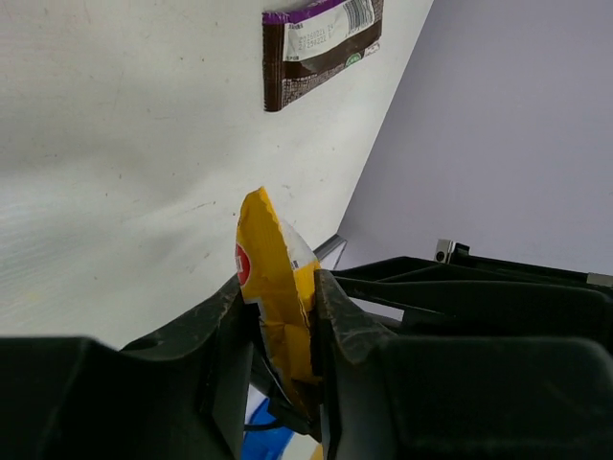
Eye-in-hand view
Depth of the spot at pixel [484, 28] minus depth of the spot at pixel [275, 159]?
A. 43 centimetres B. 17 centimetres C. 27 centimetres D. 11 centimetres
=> B. 17 centimetres
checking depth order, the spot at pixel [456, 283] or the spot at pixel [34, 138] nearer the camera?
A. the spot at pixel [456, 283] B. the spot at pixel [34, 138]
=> B. the spot at pixel [34, 138]
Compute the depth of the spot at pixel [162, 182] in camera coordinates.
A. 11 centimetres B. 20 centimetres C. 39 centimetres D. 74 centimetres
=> B. 20 centimetres
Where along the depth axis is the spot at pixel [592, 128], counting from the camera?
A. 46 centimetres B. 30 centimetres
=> A. 46 centimetres
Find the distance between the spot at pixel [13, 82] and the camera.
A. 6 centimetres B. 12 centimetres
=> B. 12 centimetres
